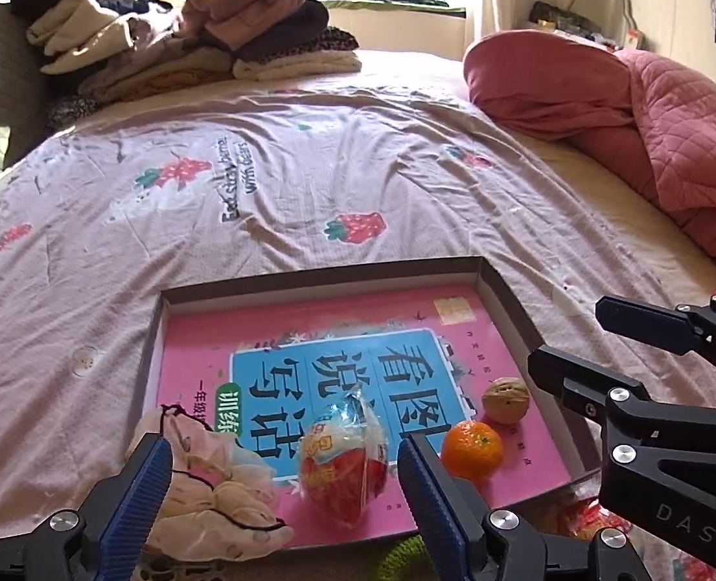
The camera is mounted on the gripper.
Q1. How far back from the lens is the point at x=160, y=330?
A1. Maybe 30.3 cm.

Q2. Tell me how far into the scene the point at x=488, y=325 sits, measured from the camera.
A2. 34.0 cm.

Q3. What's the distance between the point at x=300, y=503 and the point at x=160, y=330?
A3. They're about 18.4 cm apart.

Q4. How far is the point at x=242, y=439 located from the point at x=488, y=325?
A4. Best guess: 22.5 cm.

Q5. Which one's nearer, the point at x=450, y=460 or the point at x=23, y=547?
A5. The point at x=23, y=547 is closer to the camera.

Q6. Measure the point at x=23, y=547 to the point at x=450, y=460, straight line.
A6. The distance is about 21.9 cm.

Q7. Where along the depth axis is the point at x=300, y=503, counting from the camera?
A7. Roughly 21.8 cm from the viewpoint.

